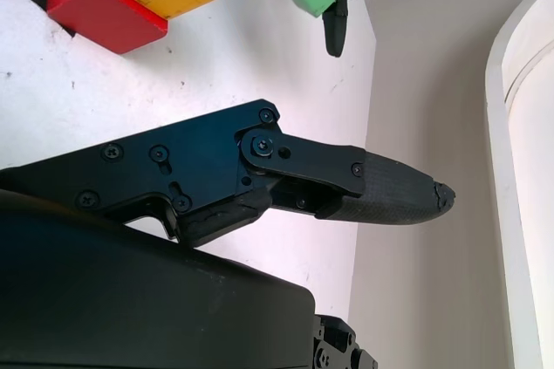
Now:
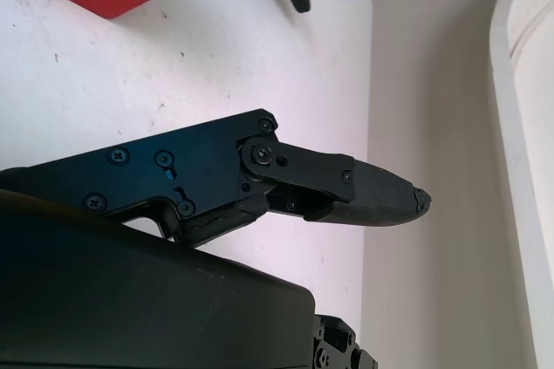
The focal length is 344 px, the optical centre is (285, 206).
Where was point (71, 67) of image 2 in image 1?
[84, 92]
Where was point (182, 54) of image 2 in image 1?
[183, 83]
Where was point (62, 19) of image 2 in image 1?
[80, 54]
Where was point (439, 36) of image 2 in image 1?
[440, 71]
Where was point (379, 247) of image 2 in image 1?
[374, 271]
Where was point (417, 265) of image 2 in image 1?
[410, 291]
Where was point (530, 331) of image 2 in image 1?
[514, 361]
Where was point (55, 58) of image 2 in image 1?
[72, 85]
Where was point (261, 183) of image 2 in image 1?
moved
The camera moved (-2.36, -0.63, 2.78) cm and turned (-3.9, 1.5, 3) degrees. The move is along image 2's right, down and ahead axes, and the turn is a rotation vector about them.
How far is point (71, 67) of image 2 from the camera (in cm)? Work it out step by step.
In image 1: (84, 92)
Lens distortion: small
With the camera's turn undone = (84, 92) rotated by (3.9, -1.5, -3) degrees = (60, 75)
Parallax in x = 60 - 71 = -11 px
Pixels from centre = 60 - 285 = -225 px
Depth = (focal length * move right - pixels from centre * move ahead) / parallax = (344 * (-2.36) - (-225) * 2.78) / (-11) = (-811.84 - (-625.5)) / (-11) = -186.34 / (-11) = 16.9 cm
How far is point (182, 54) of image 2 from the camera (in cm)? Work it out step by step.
In image 1: (183, 83)
Lens distortion: small
With the camera's turn undone = (183, 83) rotated by (3.9, -1.5, -3) degrees = (163, 61)
Parallax in x = 163 - 182 = -19 px
Pixels from centre = 163 - 285 = -122 px
Depth = (focal length * move right - pixels from centre * move ahead) / parallax = (344 * (-2.36) - (-122) * 2.78) / (-19) = (-811.84 - (-339.16)) / (-19) = -472.68 / (-19) = 24.9 cm
